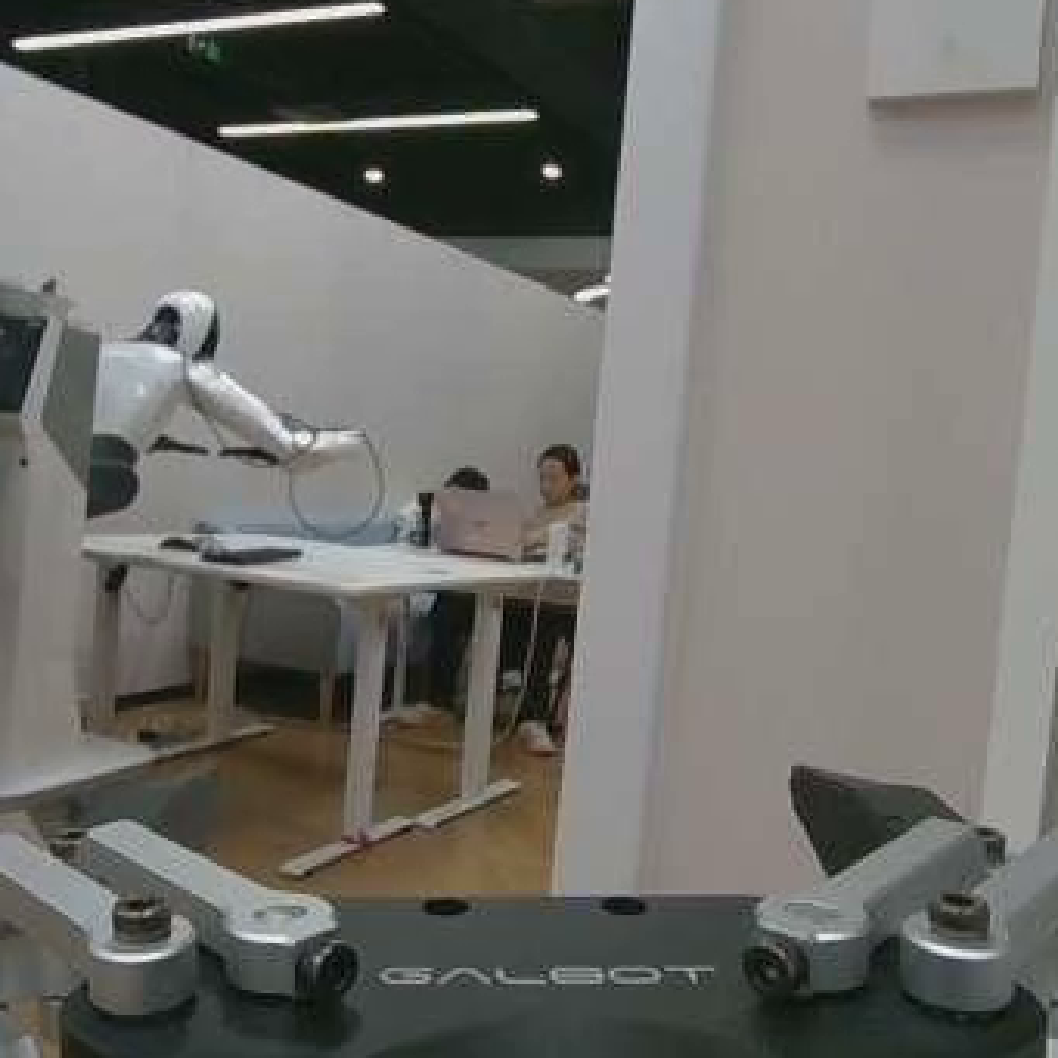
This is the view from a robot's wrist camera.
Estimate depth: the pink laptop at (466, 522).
425.5 cm
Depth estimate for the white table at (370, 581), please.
313.1 cm
